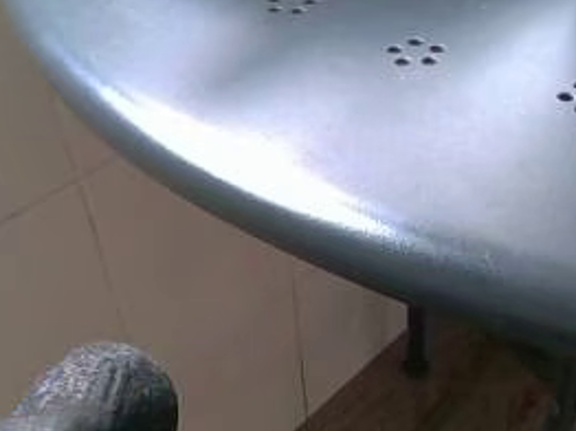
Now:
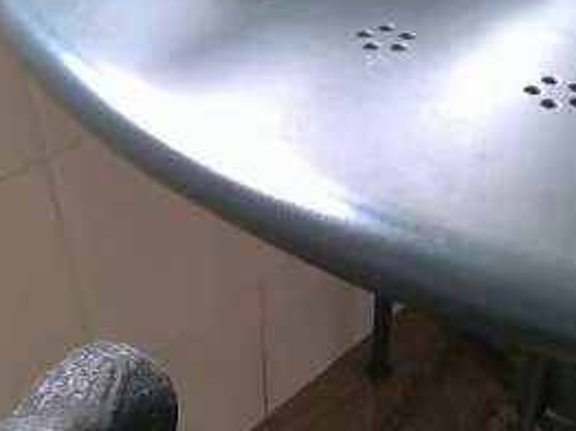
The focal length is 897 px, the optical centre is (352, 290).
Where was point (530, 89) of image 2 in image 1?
[563, 95]
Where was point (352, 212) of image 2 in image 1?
[396, 230]
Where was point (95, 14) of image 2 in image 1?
[129, 45]
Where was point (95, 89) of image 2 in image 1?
[135, 120]
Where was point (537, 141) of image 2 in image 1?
[575, 149]
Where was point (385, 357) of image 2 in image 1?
[421, 354]
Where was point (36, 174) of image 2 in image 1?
[70, 195]
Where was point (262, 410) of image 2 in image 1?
[302, 413]
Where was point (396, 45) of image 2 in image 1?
[427, 58]
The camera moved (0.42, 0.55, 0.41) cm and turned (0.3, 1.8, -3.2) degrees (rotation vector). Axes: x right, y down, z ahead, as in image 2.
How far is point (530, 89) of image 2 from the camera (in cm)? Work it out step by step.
Same point in image 1: (563, 95)
Lens distortion: small
Corrected for the turn = (563, 95) rotated by (-0.3, -1.8, 3.2) degrees = (544, 112)
Shift in y = 112 - 89 = 23 px
Pixels from centre = 112 - 290 = -178 px
Depth = (focal length * move down - pixels from centre * move ahead) / shift = (897 * 0.55 - (-178) * 0.41) / 23 = (493.35 - (-72.98)) / 23 = 566.33 / 23 = 24.6 cm
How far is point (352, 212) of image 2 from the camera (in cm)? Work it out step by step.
Same point in image 1: (396, 230)
Lens distortion: small
Corrected for the turn = (396, 230) rotated by (-0.3, -1.8, 3.2) degrees = (371, 237)
Shift in y = 237 - 212 = 25 px
Pixels from centre = 237 - 290 = -53 px
Depth = (focal length * move down - pixels from centre * move ahead) / shift = (897 * 0.55 - (-53) * 0.41) / 25 = (493.35 - (-21.73)) / 25 = 515.08 / 25 = 20.6 cm
